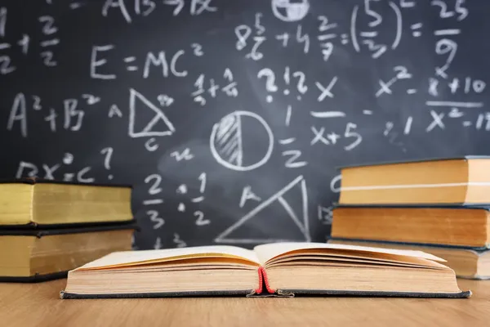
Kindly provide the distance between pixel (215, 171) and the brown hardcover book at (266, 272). The estimated distance from the brown hardcover book at (266, 272) to pixel (215, 171) is 283mm.
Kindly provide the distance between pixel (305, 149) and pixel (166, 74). The estimated distance from pixel (166, 74) to pixel (305, 149) is 170mm.
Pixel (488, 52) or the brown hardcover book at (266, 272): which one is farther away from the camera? Given pixel (488, 52) and the brown hardcover book at (266, 272), the farther one from the lens is pixel (488, 52).
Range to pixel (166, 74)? Measured from the camera, pixel (166, 74) is 903mm away.
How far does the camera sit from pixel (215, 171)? In this image, the depth of pixel (215, 171) is roughly 891mm.
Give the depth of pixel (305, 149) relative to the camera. From the lens, pixel (305, 149) is about 896mm away.
